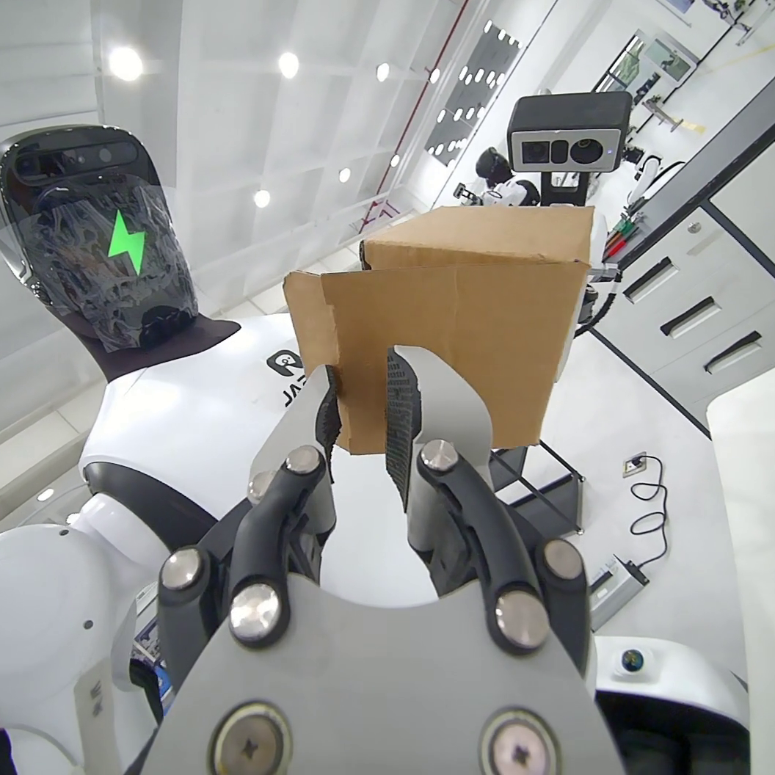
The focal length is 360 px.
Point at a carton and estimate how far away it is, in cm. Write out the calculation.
Location: (480, 286)
Endpoints: (296, 335), (574, 322)
Apparent span = √((574 − 296)² + (335 − 322)²) = 278 px
Actual span ≈ 9.6 cm
Distance = focal length × actual span ÷ apparent span = 360 × 9.6 ÷ 278 = 12.4 cm
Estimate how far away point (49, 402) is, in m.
4.20
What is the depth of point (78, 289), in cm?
33.0
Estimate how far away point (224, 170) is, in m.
4.26
